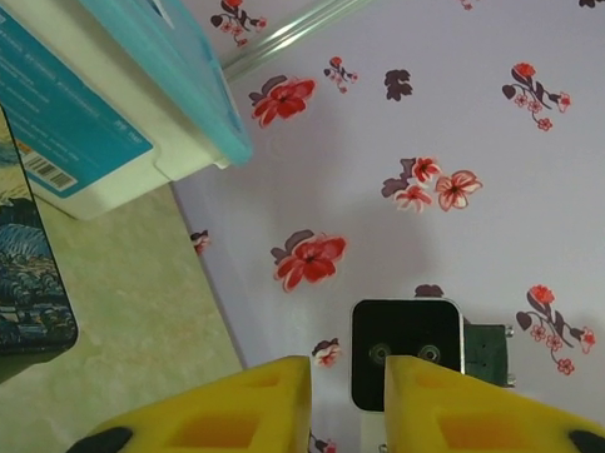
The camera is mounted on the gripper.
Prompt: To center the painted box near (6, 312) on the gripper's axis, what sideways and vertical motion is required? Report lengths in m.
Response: left: 0.162, then down: 0.088

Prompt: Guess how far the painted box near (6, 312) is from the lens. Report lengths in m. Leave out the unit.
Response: 0.231

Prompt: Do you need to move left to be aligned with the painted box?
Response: yes

